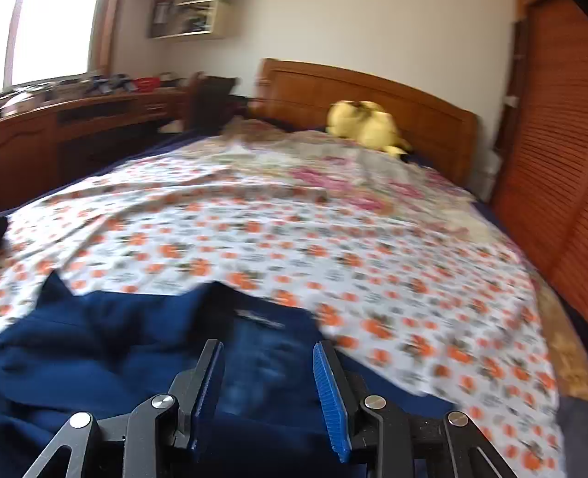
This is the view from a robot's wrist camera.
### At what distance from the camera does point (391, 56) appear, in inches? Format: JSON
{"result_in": 60.5}

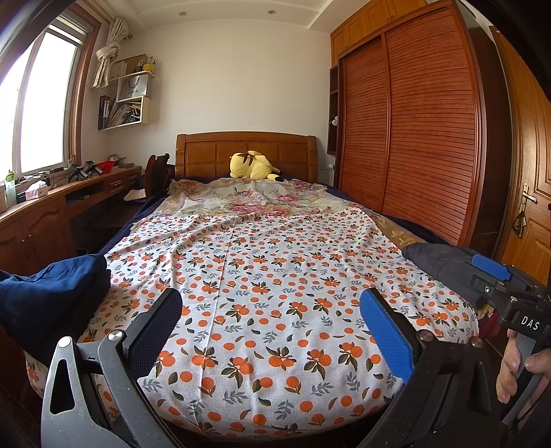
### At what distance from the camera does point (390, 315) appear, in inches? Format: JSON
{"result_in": 3.3}

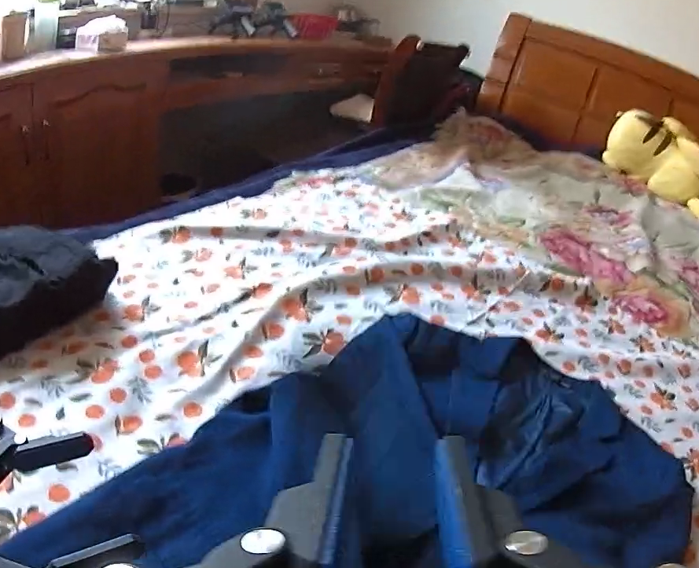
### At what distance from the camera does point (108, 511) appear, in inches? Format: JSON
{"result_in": 10.2}

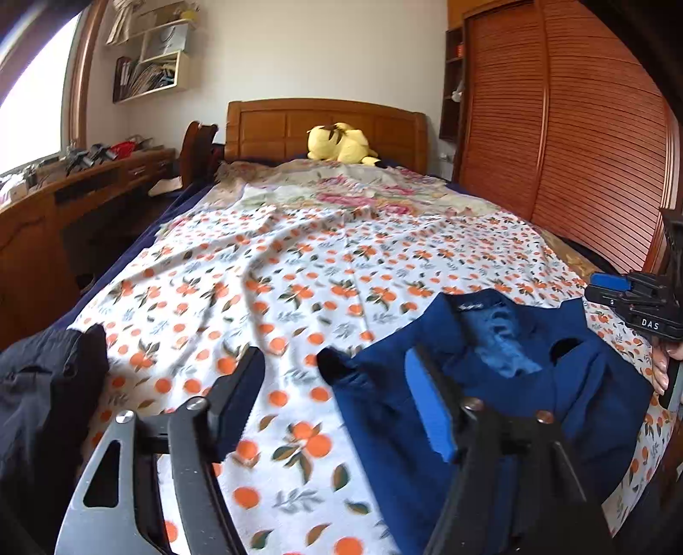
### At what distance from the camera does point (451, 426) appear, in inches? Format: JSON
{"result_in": 2.6}

